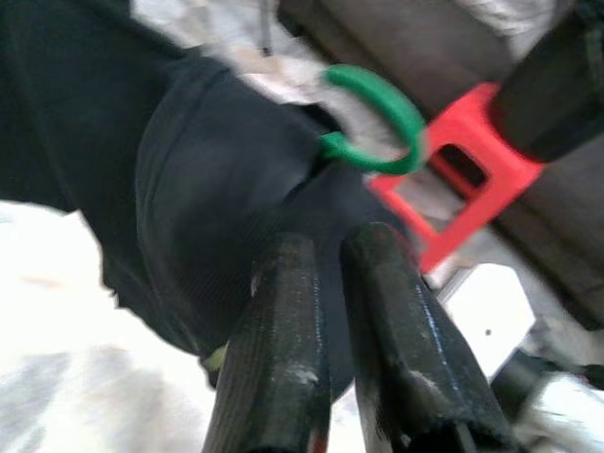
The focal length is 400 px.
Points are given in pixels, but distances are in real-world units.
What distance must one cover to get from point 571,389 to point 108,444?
0.728m

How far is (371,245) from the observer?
8.1 cm

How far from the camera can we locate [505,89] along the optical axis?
2.947 feet

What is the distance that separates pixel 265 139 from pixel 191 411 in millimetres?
758

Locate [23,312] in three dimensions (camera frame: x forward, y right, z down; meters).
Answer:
(0.725, -0.515, 0.159)

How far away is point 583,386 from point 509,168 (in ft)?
2.523

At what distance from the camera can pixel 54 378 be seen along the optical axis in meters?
0.695

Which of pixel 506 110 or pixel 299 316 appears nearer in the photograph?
pixel 299 316

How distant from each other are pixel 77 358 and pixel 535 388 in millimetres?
753

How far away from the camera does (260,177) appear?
0.128m

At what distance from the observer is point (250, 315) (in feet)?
0.214

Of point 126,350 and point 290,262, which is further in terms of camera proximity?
point 126,350

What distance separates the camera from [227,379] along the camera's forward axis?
0.058 m

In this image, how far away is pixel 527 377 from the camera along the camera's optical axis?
0.748ft

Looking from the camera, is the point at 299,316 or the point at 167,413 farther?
the point at 167,413

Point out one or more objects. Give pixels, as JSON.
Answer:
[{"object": "hook", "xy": [403, 116]}]

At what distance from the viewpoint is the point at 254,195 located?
0.417 feet

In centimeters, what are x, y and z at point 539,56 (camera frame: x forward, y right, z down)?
(83.7, 51.0, -36.7)
